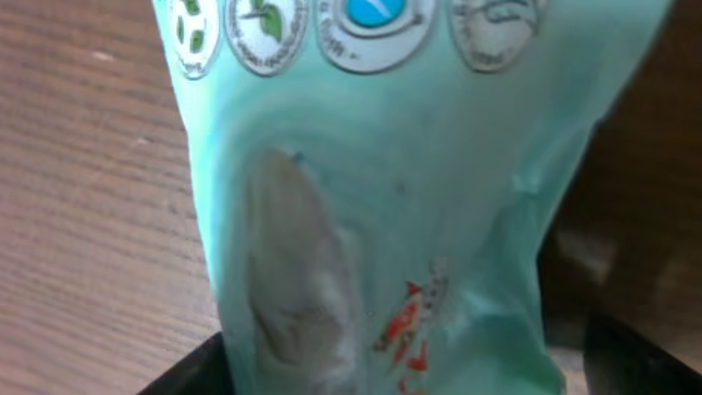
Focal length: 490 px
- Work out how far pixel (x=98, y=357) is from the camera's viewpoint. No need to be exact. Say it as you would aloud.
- Fourteen centimetres
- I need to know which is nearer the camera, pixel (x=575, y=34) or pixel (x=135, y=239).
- Pixel (x=575, y=34)
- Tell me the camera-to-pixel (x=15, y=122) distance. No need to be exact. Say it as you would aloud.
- Eleven centimetres
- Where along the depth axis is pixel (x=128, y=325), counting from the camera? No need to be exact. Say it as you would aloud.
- Thirteen centimetres
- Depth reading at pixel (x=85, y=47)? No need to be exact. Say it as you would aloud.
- Ten centimetres
